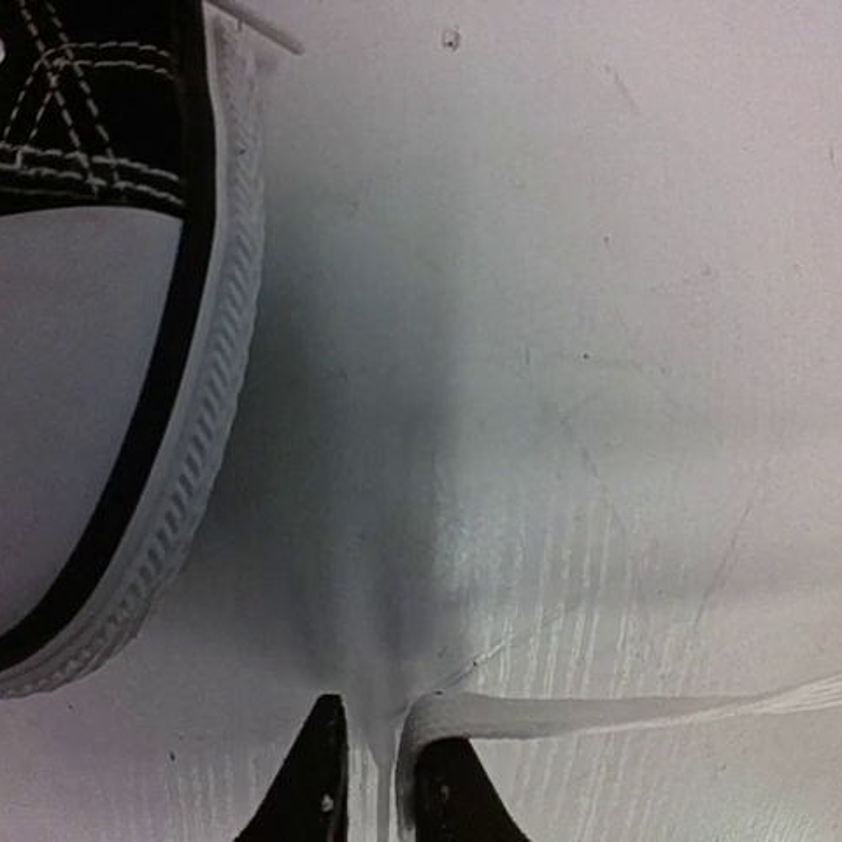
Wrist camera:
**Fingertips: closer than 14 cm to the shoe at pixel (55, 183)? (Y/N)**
Y

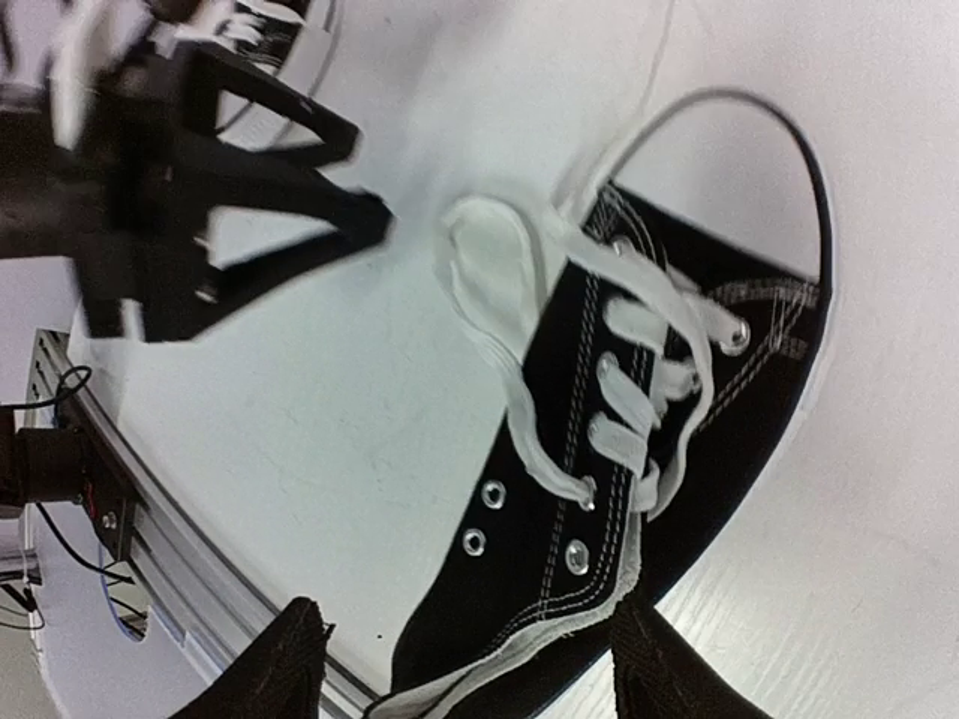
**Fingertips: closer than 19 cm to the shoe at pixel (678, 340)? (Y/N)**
Y

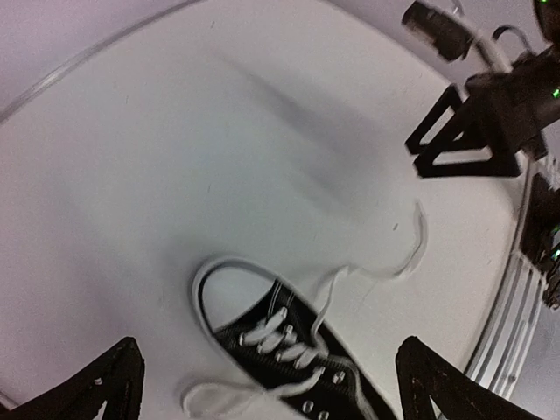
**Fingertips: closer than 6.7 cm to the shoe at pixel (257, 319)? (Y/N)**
N

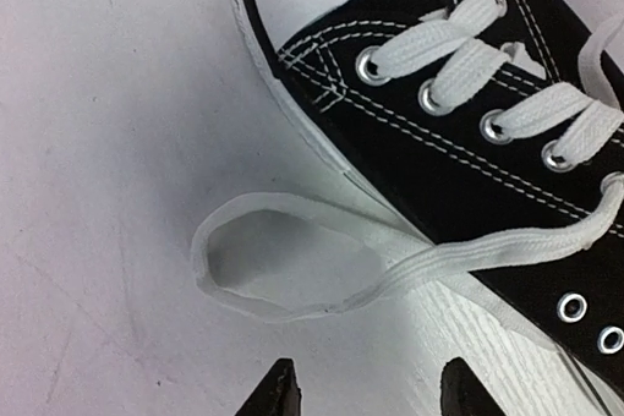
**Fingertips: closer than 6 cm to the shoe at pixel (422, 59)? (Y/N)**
N

